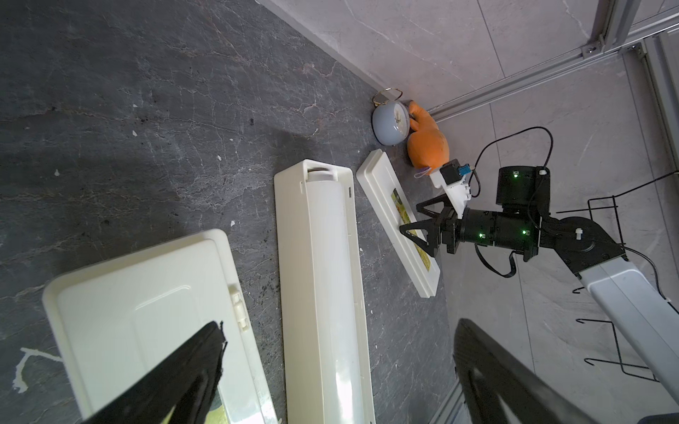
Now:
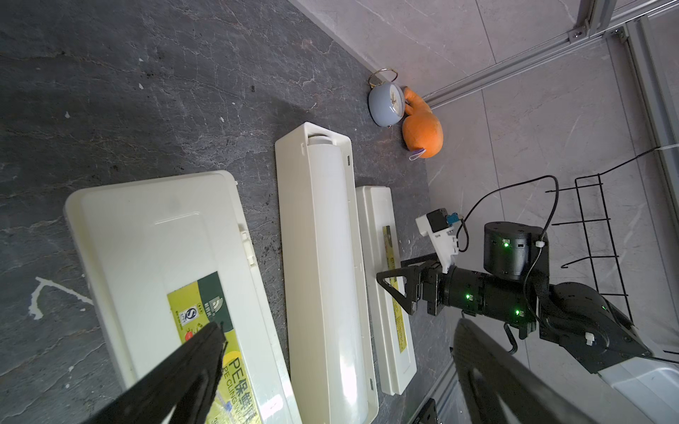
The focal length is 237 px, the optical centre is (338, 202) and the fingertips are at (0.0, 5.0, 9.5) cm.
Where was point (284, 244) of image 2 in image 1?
[282, 283]
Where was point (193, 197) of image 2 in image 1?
[180, 271]
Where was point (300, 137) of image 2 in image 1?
[299, 175]
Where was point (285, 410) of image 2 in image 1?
out of view
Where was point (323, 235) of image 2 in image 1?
[322, 278]
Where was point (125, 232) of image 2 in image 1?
[105, 322]
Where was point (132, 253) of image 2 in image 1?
[113, 344]
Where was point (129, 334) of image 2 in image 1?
out of view
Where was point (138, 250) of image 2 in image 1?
[119, 339]
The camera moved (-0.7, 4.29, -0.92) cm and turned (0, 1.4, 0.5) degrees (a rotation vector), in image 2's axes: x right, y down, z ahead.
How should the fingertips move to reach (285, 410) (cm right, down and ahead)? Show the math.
Same point in image 1: out of view, so can't triangulate
Depth by eye ~ 18.3 cm
Right of the camera ~ -4.1 cm
Down from the camera ~ 15.0 cm
Offset = (right, down, depth) - fingertips = (-4.1, 15.0, 18.3) - (0.0, 5.0, 9.5) = (-4.1, 10.0, 8.8) cm
Between the fingers? no
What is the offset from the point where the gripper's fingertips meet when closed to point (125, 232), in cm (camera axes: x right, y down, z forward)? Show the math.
Same point in image 1: (105, 322)
Lens distortion: small
Corrected for the turn = (105, 322) rotated by (0, -1.4, -0.5) degrees = (94, 327)
Parallax in y = 327 - 232 = 95 px
Pixels from centre = 327 - 202 = 125 px
Depth = (focal length * move down - pixels from centre * move ahead) / parallax = (237 * 4.29 - 125 * (-0.92)) / 95 = (1016.73 - (-115)) / 95 = 1131.73 / 95 = 11.9 cm
Right of the camera = (x - centre x) * depth / focal length = (125 - 338) * 11.9 / 237 = -10.7 cm
Down from the camera = (y - centre y) * depth / focal length = (232 - 202) * 11.9 / 237 = 1.5 cm
Offset = (right, down, depth) - fingertips = (-10.7, 1.5, 11.9) - (0.0, 5.0, 9.5) = (-10.7, -3.5, 2.4) cm
Between the fingers? no
